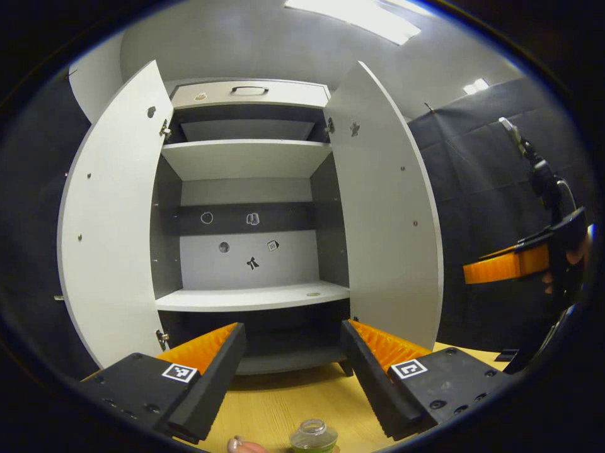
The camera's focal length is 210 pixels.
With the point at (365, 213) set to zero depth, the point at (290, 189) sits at thirty-five centimetres.
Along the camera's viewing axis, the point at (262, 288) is sixty-one centimetres out.
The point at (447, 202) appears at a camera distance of eighty-eight centimetres.
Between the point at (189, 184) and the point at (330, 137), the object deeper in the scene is the point at (189, 184).
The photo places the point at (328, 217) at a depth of sixty-two centimetres.
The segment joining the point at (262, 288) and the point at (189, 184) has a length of fifty centimetres.
